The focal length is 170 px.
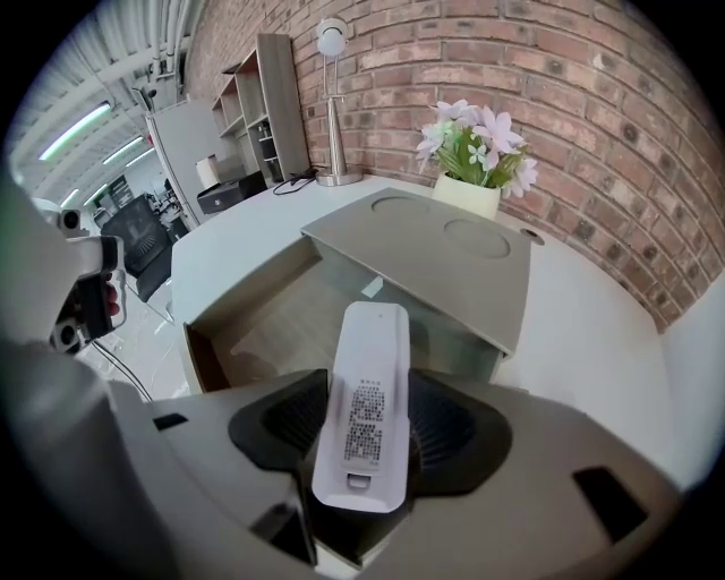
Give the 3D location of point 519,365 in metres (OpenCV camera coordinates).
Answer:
(0.146, 0.075, 0.126)

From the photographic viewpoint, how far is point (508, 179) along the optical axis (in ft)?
0.662

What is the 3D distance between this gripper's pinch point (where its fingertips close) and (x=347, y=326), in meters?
0.029

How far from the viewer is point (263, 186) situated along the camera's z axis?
0.522 meters

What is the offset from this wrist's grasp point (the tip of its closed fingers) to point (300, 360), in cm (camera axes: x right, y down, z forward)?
(-5.3, 1.2, 3.4)

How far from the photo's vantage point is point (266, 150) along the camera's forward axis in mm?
509

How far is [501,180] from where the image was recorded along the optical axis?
0.684 ft

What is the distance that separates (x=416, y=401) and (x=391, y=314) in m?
0.056

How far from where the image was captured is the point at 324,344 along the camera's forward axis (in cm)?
15.0

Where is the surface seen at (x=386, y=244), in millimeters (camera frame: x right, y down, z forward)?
(19, -44, 169)

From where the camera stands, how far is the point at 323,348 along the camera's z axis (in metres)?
0.148

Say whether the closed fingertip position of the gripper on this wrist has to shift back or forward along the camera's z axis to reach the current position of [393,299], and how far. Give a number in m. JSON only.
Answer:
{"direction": "forward", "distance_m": 0.047}

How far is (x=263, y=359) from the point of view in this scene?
14.0 cm

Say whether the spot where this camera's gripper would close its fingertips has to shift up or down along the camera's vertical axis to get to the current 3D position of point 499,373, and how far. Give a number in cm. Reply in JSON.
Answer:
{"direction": "down", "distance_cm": 2.5}

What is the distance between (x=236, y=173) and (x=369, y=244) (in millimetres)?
1126

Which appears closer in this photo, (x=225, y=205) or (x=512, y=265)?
(x=512, y=265)

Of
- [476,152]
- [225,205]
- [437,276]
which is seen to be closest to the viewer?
[437,276]

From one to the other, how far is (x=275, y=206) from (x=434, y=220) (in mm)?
380

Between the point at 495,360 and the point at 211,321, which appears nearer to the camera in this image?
the point at 495,360

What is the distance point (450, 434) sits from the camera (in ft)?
0.174

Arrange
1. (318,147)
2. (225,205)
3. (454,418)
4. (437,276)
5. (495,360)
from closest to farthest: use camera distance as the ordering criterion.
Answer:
(454,418) < (495,360) < (437,276) < (225,205) < (318,147)

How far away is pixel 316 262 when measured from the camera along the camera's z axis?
0.713ft

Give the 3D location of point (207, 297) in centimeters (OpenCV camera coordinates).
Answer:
(-23.0, 1.3, 19.4)

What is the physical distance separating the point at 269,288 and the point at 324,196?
12.18 inches

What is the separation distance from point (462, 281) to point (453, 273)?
0.011m

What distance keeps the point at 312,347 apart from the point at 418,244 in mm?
144

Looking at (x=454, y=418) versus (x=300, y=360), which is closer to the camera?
(x=454, y=418)
